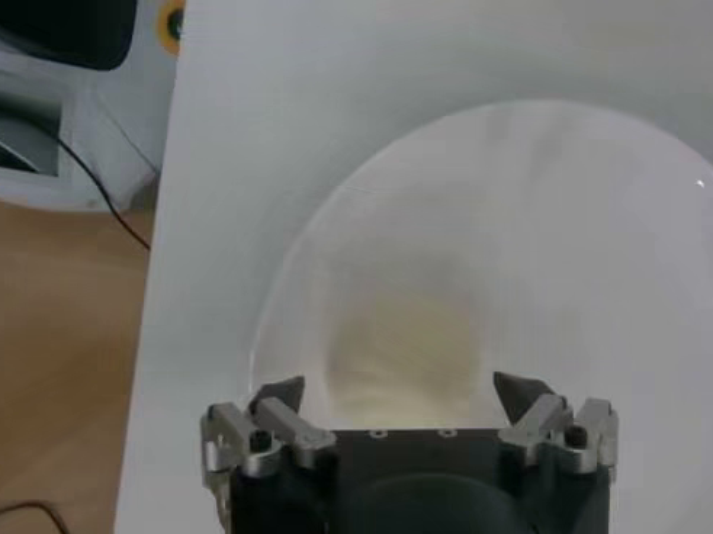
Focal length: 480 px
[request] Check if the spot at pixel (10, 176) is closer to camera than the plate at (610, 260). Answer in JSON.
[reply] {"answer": false}
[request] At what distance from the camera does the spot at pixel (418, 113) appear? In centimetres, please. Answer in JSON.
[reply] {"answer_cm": 26.4}
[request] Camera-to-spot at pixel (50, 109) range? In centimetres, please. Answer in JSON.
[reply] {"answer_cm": 74.3}
